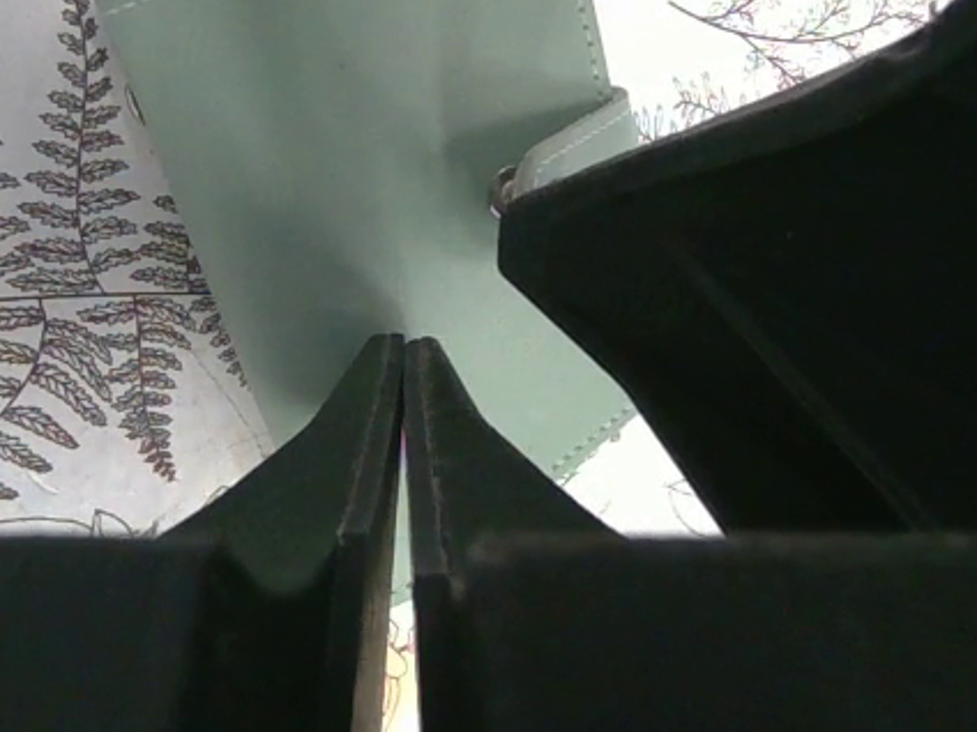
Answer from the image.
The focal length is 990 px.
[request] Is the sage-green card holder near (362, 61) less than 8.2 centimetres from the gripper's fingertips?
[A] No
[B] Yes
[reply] [B]
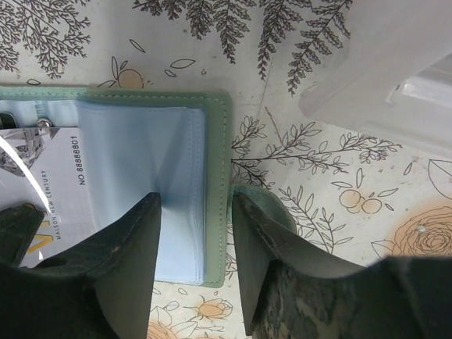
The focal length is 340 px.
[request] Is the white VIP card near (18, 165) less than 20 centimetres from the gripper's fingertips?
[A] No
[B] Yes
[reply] [B]
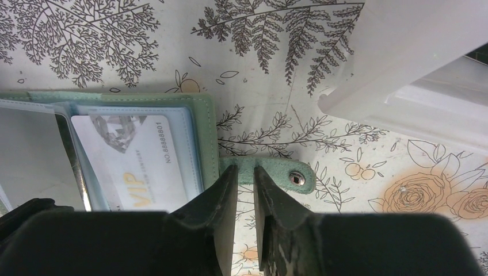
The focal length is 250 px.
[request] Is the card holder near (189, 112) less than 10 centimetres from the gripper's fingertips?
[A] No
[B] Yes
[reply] [B]
